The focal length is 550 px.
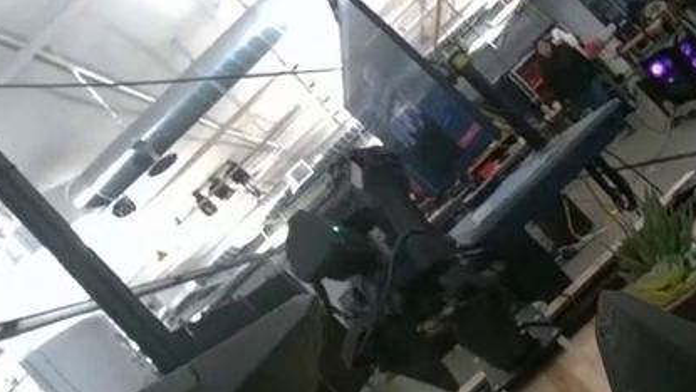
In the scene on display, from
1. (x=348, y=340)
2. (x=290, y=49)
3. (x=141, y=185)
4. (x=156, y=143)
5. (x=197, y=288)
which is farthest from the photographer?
(x=197, y=288)

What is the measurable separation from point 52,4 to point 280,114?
216.5cm

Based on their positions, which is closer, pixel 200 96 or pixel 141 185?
pixel 200 96

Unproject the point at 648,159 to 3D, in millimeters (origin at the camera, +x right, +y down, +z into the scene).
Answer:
(2571, -313, 4408)

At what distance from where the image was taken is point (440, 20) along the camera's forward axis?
16.073ft

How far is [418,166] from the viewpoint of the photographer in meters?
1.505

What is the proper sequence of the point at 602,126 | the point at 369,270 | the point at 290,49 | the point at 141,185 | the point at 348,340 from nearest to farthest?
1. the point at 348,340
2. the point at 369,270
3. the point at 602,126
4. the point at 141,185
5. the point at 290,49

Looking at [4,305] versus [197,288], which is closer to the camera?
[4,305]

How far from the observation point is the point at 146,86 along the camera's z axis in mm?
4140

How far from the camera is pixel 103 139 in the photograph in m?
4.186

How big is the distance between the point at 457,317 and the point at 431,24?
468.5 cm

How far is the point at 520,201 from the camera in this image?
3.757ft

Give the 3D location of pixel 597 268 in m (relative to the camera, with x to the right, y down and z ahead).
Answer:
(0.378, 0.110, 0.782)

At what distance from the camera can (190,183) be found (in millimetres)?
4913

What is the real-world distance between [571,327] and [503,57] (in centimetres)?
466.8

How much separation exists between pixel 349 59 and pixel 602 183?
2.914 feet

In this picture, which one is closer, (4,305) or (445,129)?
(445,129)

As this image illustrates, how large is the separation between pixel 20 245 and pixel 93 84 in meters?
1.245

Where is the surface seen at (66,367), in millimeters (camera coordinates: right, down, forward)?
(-1882, 1163, 3837)

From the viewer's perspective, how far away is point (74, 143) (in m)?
4.005

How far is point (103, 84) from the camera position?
12.500 ft

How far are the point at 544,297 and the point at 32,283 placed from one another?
3.856 meters

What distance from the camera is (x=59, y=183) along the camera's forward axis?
13.608 ft
